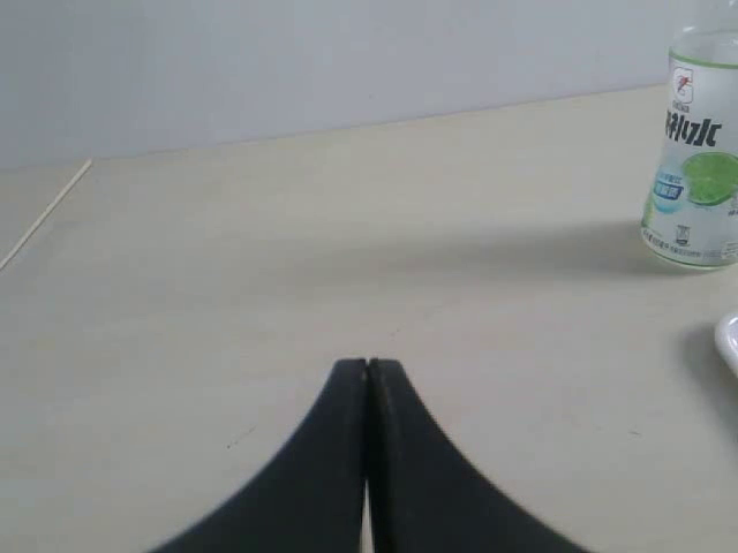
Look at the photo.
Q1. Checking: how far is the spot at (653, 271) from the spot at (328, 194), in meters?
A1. I'd say 0.290 metres.

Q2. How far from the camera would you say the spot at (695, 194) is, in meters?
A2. It's about 0.361 metres away.

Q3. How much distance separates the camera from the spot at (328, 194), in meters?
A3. Close to 0.549 metres.

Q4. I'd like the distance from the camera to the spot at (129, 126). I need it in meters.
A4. Roughly 0.671 metres.

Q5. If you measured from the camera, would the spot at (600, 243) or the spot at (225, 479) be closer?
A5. The spot at (225, 479) is in front.

